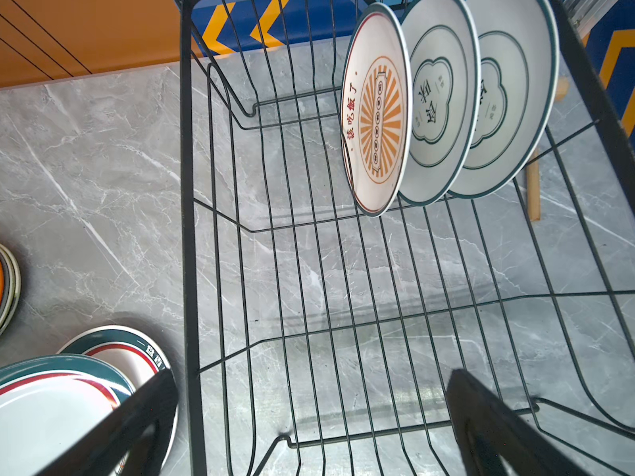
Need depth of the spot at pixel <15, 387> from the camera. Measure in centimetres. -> 28.4 cm
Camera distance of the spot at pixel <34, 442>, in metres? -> 0.301 m
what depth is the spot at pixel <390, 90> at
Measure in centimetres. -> 22.4 cm
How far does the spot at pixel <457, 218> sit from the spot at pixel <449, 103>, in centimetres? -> 15.2 cm
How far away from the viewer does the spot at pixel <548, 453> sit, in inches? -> 2.5 in
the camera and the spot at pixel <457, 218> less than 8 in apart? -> no
